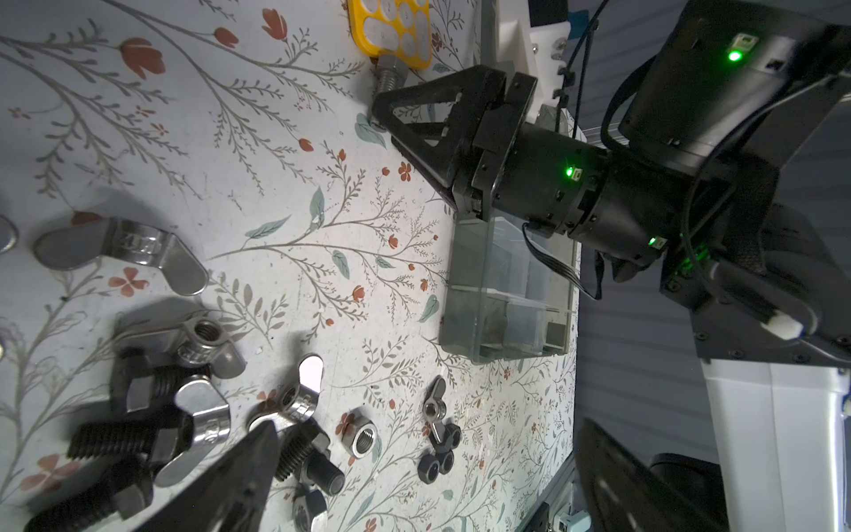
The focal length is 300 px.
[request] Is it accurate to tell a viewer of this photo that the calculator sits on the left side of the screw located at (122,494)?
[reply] No
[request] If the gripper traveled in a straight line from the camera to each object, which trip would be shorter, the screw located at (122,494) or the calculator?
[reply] The screw
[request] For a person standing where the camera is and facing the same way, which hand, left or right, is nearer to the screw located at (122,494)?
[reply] Left
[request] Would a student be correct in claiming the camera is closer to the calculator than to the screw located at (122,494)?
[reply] No
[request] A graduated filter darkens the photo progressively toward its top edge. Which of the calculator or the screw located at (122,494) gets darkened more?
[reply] The calculator
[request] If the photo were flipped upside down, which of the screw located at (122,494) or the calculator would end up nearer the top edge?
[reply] The screw
